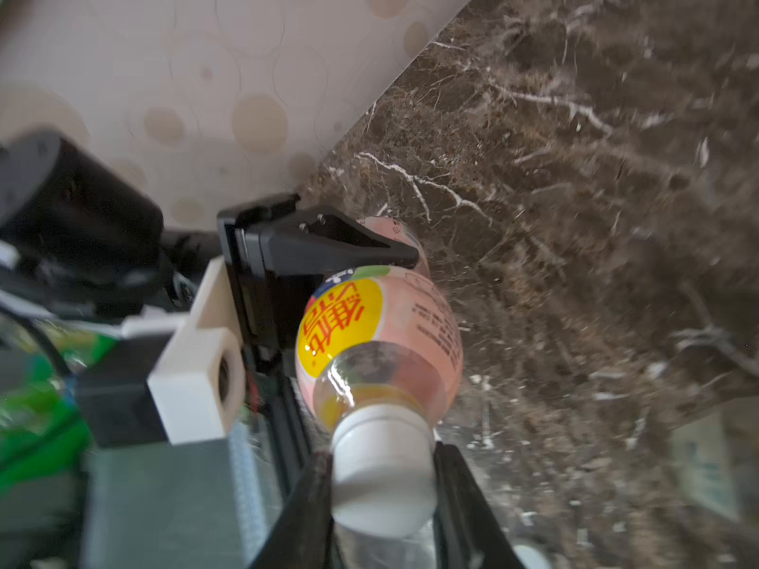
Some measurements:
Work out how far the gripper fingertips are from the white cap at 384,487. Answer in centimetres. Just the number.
1.1
